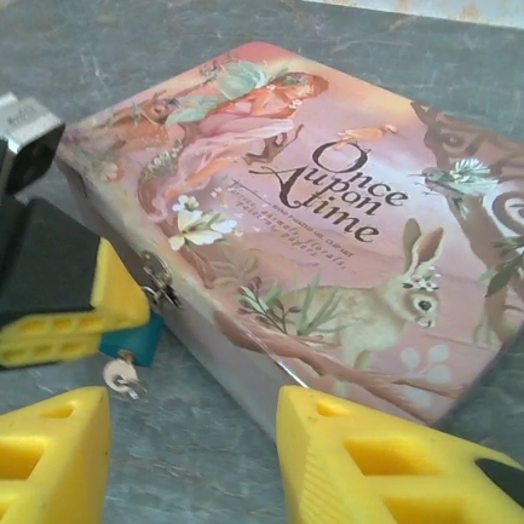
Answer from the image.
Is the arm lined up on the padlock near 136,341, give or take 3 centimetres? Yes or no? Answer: No.
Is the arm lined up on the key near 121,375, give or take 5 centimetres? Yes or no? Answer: No.
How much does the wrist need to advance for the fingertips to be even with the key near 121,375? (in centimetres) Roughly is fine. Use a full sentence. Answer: The along-axis distance from the fingertips to the key near 121,375 works out to 9 centimetres.
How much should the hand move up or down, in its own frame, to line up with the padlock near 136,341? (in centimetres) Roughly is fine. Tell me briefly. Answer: Go 7 centimetres down.
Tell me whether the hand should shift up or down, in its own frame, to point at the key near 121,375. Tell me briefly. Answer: Move down.
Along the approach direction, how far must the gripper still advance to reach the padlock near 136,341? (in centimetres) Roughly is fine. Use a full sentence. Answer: The gripper's remaining advance to be level with the padlock near 136,341 is 10 centimetres.
